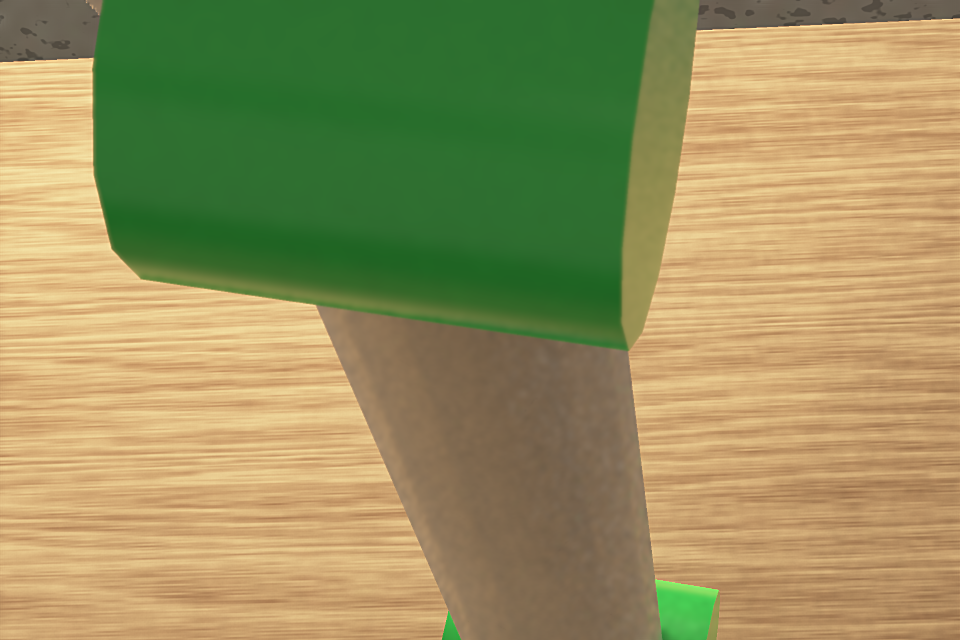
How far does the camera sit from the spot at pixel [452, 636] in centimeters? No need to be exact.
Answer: Approx. 57 centimeters.
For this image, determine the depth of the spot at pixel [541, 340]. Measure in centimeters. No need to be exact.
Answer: Approx. 32 centimeters.
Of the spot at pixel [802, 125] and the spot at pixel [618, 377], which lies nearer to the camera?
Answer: The spot at pixel [618, 377].
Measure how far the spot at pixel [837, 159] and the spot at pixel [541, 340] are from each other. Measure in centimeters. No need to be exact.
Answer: Approx. 56 centimeters.
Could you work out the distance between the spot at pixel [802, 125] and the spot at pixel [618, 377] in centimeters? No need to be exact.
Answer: Approx. 53 centimeters.
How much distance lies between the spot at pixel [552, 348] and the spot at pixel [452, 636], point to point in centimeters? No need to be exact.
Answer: Approx. 25 centimeters.
